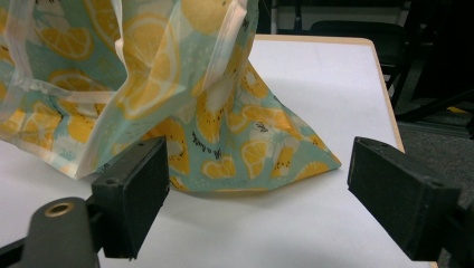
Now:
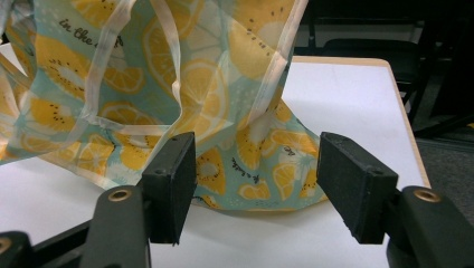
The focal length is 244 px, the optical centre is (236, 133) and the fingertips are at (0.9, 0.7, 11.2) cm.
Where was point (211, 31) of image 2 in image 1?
out of view
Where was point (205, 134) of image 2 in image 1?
[154, 101]
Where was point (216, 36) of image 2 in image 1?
out of view
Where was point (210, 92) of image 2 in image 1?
[160, 51]
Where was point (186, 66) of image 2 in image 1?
[132, 22]
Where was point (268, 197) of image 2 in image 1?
[234, 174]
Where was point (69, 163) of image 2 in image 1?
[13, 136]
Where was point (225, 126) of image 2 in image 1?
[177, 92]
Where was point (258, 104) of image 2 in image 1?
[214, 65]
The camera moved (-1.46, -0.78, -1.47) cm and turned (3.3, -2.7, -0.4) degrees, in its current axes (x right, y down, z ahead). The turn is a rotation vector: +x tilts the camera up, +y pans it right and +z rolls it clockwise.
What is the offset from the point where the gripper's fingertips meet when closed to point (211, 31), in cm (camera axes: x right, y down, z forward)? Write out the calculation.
In image 1: out of view, so can't triangulate
Estimated depth ≈ 10.8 cm
Right of the camera = (x − centre x) × depth / focal length = (211 − 236) × 10.8 / 244 = -1.1 cm
Down from the camera = (y − centre y) × depth / focal length = (31 − 133) × 10.8 / 244 = -4.5 cm
From the fingertips = (right, down, depth) − fingertips = (-1.1, -4.5, 10.8) − (0.9, 0.7, 11.2) = (-2.0, -5.2, -0.4) cm
Between the fingers? no
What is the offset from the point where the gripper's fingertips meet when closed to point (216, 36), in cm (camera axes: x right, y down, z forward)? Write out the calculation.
In image 1: out of view, so can't triangulate
Estimated depth ≈ 10.5 cm
Right of the camera = (x − centre x) × depth / focal length = (216 − 236) × 10.5 / 244 = -0.9 cm
Down from the camera = (y − centre y) × depth / focal length = (36 − 133) × 10.5 / 244 = -4.2 cm
From the fingertips = (right, down, depth) − fingertips = (-0.9, -4.2, 10.5) − (0.9, 0.7, 11.2) = (-1.8, -4.9, -0.7) cm
Between the fingers? no
